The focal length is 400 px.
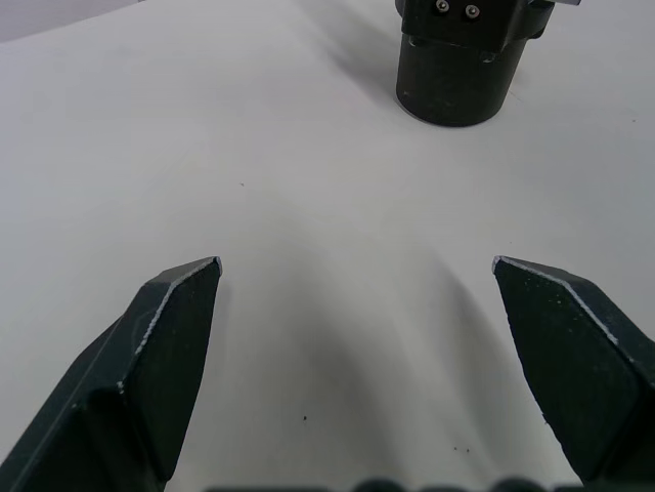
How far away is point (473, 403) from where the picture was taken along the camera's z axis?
0.11m

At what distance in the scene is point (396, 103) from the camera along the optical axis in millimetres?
182

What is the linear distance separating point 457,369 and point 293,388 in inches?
1.80

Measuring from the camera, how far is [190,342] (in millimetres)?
78

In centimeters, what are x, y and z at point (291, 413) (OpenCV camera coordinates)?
(-0.9, 4.5, 10.6)

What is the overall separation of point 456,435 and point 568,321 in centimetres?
4.7

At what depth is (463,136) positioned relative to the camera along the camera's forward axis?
0.17m

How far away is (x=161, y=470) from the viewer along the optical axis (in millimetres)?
65

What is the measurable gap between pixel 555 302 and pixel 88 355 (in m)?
0.08

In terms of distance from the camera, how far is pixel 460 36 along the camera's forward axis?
135mm

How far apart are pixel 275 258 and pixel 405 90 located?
96 millimetres

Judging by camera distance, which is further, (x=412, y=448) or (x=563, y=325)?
(x=412, y=448)

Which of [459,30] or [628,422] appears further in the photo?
[459,30]

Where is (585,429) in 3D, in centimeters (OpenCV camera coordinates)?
(4.4, 3.1, 6.7)

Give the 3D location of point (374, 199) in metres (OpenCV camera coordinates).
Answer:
(0.017, -0.016, 0.147)

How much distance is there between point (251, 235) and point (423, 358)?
69mm

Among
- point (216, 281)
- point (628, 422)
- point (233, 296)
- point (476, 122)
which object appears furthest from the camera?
point (476, 122)

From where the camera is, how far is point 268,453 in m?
0.10

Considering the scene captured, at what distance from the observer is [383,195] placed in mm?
148

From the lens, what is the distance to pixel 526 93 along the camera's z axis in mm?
180

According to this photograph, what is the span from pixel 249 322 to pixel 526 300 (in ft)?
0.25

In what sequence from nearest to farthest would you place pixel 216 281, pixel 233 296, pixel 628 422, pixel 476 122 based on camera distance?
pixel 628 422 → pixel 216 281 → pixel 233 296 → pixel 476 122

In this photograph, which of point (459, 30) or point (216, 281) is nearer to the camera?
point (216, 281)
